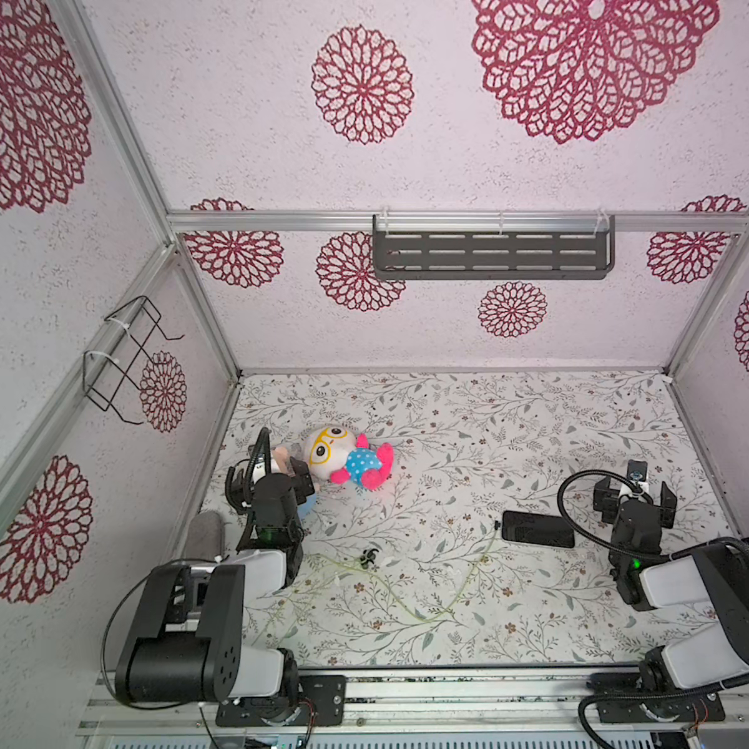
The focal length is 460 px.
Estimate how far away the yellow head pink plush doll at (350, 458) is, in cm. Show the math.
Physical size ≈ 18.6 cm
Opposite edges: (308, 446), (391, 471)
Apparent size = √((391 − 308)² + (471 − 446)²) = 87 px
Distance from the camera = focal length × physical size ÷ apparent size = 460 × 18.6 ÷ 87 = 98.3 cm
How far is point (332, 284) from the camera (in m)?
1.083
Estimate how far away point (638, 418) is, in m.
1.141
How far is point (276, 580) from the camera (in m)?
0.643
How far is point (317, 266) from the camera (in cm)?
104.4
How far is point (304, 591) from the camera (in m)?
0.872
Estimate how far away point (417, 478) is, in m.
1.030
